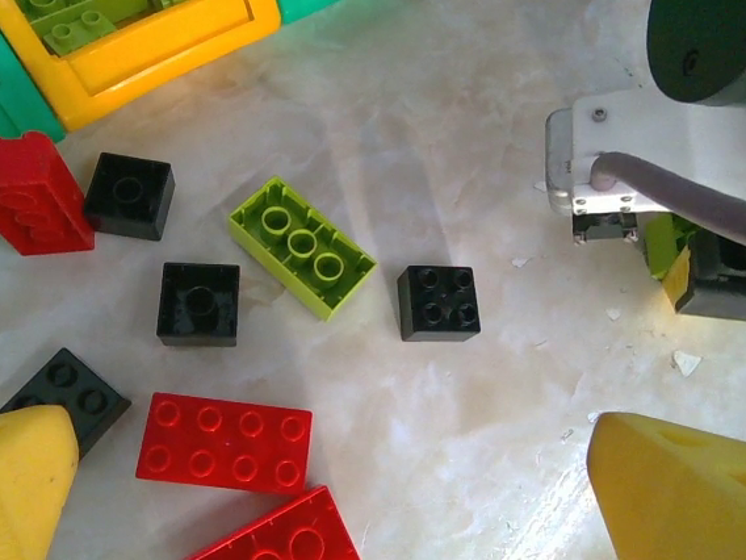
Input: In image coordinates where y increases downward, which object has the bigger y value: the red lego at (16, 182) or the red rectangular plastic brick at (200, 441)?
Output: the red rectangular plastic brick
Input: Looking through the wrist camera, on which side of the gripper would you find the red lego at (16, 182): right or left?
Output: left
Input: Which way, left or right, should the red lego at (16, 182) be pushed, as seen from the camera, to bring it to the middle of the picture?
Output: right
